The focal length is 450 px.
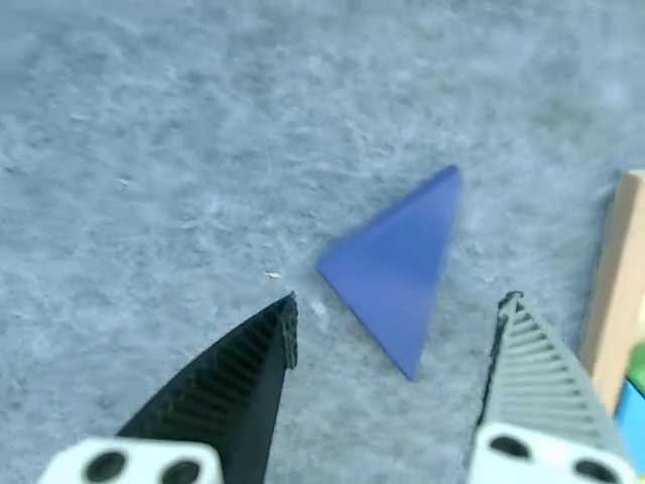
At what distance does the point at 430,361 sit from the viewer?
5.70 inches

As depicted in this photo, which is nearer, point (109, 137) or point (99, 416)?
point (109, 137)

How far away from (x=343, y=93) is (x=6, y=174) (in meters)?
0.096

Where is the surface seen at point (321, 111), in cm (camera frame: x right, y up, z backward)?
(0.0, 3.4, -11.7)

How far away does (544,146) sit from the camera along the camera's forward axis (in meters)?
0.119

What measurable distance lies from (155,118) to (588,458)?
11.8cm

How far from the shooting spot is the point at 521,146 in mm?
119

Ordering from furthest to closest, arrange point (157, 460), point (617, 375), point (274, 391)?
point (617, 375) > point (274, 391) > point (157, 460)

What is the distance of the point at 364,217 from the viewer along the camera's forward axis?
128 millimetres

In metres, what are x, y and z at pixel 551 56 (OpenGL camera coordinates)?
(0.056, 0.045, -0.111)

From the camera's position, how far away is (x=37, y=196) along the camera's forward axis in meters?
0.129

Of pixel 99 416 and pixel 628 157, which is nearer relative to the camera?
pixel 628 157

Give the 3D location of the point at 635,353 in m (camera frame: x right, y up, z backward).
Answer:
(0.093, -0.032, -0.135)

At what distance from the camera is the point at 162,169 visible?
125 millimetres

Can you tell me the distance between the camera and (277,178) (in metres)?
0.124

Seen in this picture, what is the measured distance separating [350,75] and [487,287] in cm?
7.2

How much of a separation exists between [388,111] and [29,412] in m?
0.157

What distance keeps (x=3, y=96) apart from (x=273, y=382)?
4.03 inches

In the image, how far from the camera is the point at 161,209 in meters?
0.129

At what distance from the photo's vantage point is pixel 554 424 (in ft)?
0.257

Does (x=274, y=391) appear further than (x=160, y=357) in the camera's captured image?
No

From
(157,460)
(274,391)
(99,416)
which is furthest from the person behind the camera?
(99,416)
